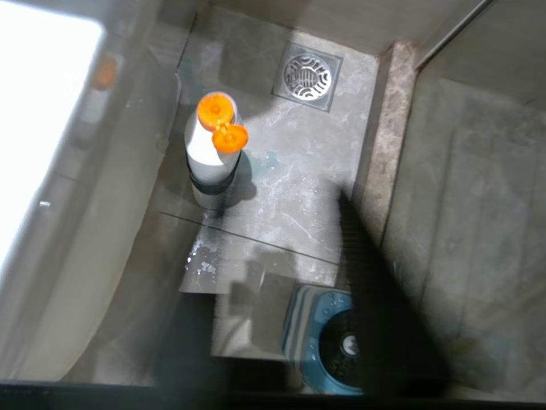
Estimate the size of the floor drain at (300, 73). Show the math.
Physical span ~ 9.7 cm
Opposite edges: (279, 67), (334, 84)
Span in pixels = sqrt((334 - 279)**2 + (84 - 67)**2) = 58 px
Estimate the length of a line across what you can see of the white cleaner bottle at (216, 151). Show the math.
Physical span ~ 5.5 cm
Opposite edges: (184, 140), (239, 159)
Span in pixels = sqrt((239 - 184)**2 + (159 - 140)**2) = 58 px
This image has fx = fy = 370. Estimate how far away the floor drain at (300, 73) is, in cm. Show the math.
Distance = focal length * physical span / span in pixels = 370 * 9.7 / 58 = 61.9 cm
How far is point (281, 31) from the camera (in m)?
0.622
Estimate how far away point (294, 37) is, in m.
0.622
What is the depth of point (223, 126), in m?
0.316
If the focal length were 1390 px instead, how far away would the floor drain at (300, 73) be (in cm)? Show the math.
Distance = focal length * physical span / span in pixels = 1390 * 9.7 / 58 = 232.5 cm
